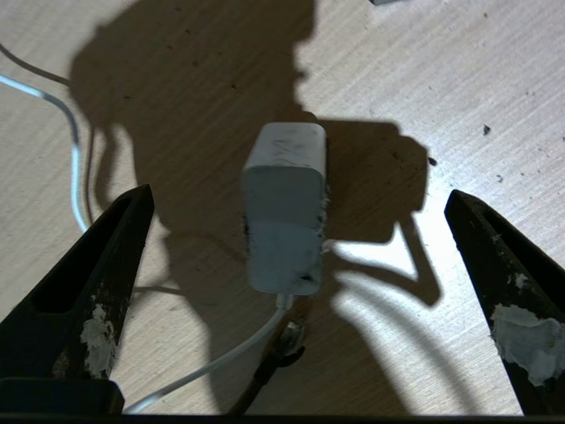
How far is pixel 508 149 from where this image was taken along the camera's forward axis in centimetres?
16.5

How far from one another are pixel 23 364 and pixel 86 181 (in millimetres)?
145

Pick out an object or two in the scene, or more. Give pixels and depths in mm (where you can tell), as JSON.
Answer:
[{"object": "thin white cord", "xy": [75, 153]}, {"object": "adapter", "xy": [285, 206], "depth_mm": 123}]

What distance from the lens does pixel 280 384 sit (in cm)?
20.3

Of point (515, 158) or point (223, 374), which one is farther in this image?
point (223, 374)

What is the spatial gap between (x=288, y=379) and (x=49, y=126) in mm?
177

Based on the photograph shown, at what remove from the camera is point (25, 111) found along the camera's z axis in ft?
0.60

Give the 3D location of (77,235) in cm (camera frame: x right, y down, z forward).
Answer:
(-10.7, 1.2, 19.6)

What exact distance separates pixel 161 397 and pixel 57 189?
0.421 feet

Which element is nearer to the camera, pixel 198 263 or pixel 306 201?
pixel 306 201

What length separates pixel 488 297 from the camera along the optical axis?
9.9 centimetres

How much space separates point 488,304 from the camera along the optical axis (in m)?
0.10

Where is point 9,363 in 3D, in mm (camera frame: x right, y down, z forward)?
(-45, 25, 61)

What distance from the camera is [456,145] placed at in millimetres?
167

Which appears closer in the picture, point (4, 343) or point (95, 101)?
point (4, 343)

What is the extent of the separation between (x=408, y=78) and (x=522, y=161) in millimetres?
60

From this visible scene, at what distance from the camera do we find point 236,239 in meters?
0.19

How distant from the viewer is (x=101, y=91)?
178 millimetres
